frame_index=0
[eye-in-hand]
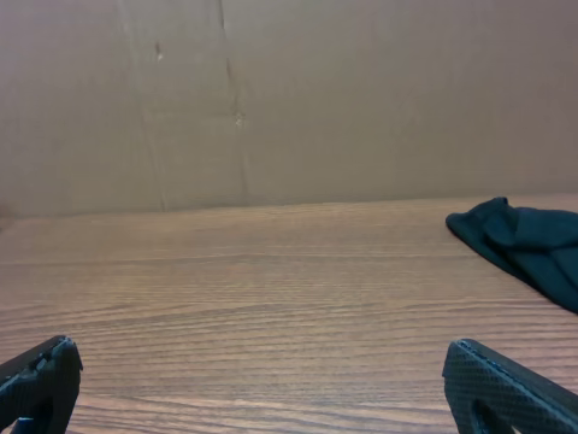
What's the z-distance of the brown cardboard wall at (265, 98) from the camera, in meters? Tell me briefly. I'd say 0.588 m.
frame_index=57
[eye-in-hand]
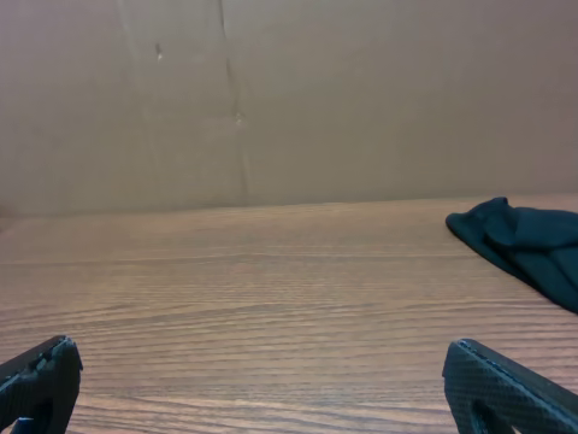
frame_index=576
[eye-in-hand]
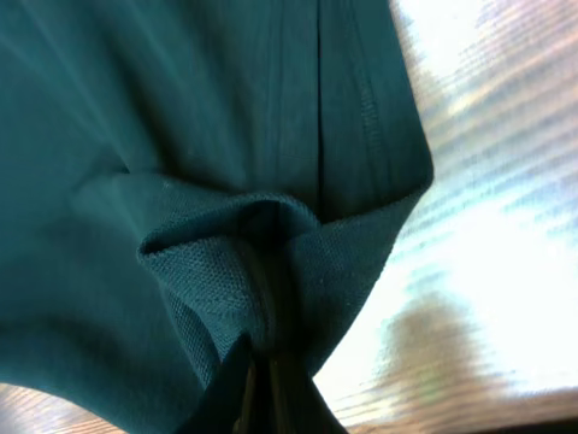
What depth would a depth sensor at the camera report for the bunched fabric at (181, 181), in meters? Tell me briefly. 0.219 m from the camera.
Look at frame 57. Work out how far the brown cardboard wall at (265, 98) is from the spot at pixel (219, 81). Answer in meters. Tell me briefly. Around 0.073 m.
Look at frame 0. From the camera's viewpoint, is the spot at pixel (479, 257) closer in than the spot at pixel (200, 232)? Yes
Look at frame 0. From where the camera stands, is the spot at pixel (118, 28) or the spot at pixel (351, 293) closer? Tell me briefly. Looks like the spot at pixel (351, 293).
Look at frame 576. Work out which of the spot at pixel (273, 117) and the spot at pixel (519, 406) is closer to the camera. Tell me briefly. Closer: the spot at pixel (273, 117)
